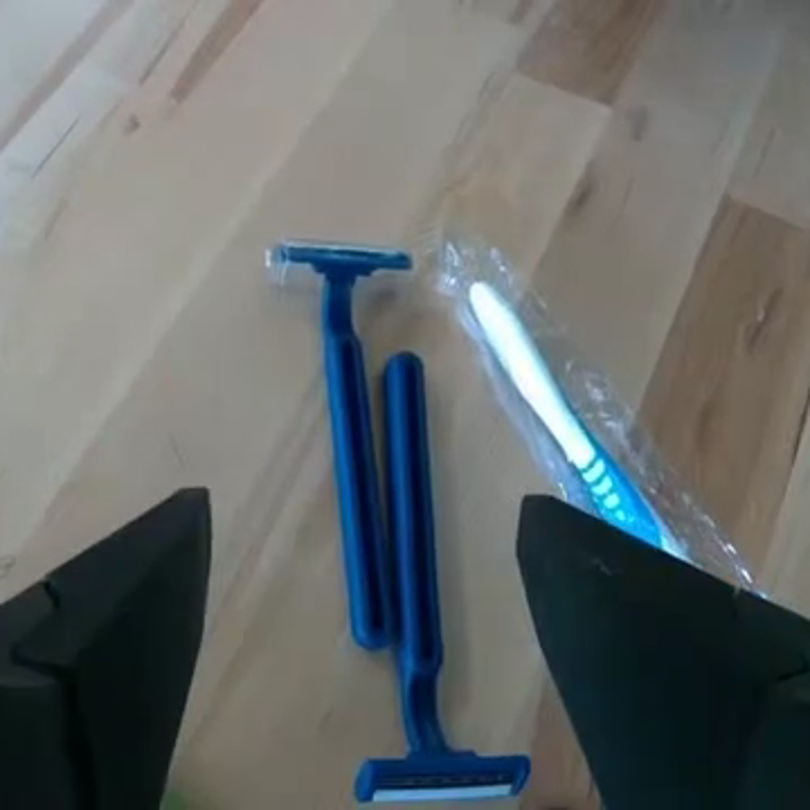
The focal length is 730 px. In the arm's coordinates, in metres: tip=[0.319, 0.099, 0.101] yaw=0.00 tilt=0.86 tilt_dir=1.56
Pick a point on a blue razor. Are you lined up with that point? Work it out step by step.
Blue razor: at (439, 775)
Going straight down, the gripper lands at: (338, 654)
Offset right in the image ≈ 0.022 m
Offset up in the image ≈ -0.029 m
Image right, in the arm's axes = (cos(yaw), sin(yaw)) = (cos(0.00), sin(0.00)) = (1.000, 0.000)
Image up, in the arm's axes = (-sin(yaw), cos(yaw)) = (0.000, 1.000)
Move = offset right × image right + offset up × image up = 0.022 × (1.000, 0.000) + (-0.029) × (0.000, 1.000) = (0.022, -0.029) m
Goal = tip + move = (0.319, 0.099) + (0.022, -0.029) = (0.341, 0.070) m
Distance to move = √(0.022² + (-0.029)²) = 0.036 m
Lined up (within 0.02 m)? 0.036 ≥ 0.02, so no
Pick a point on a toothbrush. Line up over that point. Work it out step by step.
Toothbrush: at (518, 347)
Going straight down, the gripper lands at: (338, 654)
Offset right in the image ≈ 0.054 m
Offset up in the image ≈ 0.082 m
Image right, in the arm's axes = (cos(yaw), sin(yaw)) = (cos(0.00), sin(0.00)) = (1.000, 0.000)
Image up, in the arm's axes = (-sin(yaw), cos(yaw)) = (0.000, 1.000)
Move = offset right × image right + offset up × image up = 0.054 × (1.000, 0.000) + 0.082 × (0.000, 1.000) = (0.054, 0.082) m
Goal = tip + move = (0.319, 0.099) + (0.054, 0.082) = (0.373, 0.181) m
Distance to move = √(0.054² + 0.082²) = 0.098 m
Lined up to begin with (within 0.02 m)? 0.098 ≥ 0.02, so no
